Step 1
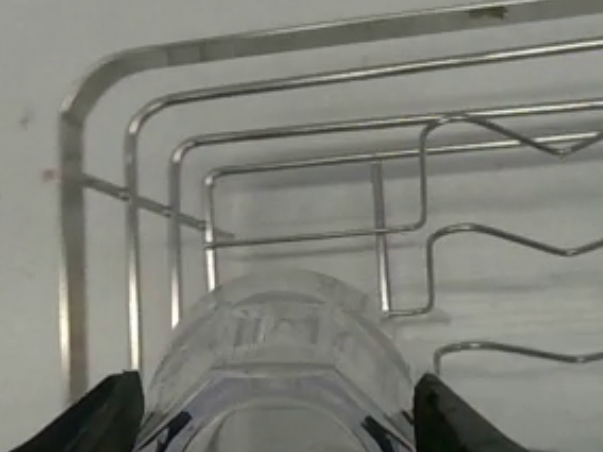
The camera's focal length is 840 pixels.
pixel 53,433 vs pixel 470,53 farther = pixel 470,53
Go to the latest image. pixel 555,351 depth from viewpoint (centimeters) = 30.4
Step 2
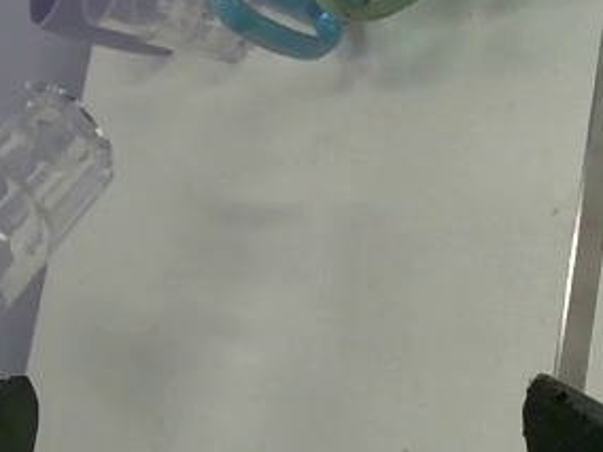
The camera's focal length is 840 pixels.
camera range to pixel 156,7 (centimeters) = 53.9
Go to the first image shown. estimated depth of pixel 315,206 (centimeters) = 32.7
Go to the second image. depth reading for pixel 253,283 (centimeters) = 52.2
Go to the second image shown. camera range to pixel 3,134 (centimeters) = 38.4
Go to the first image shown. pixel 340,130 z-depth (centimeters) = 32.9
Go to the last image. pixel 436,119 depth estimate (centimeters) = 43.0
